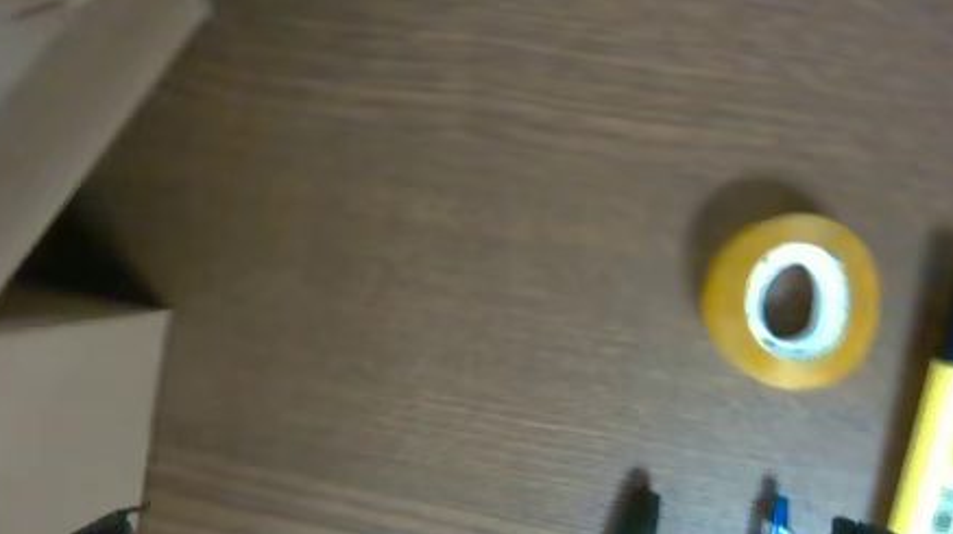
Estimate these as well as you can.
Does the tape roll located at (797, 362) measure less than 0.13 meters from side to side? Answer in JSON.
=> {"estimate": true}
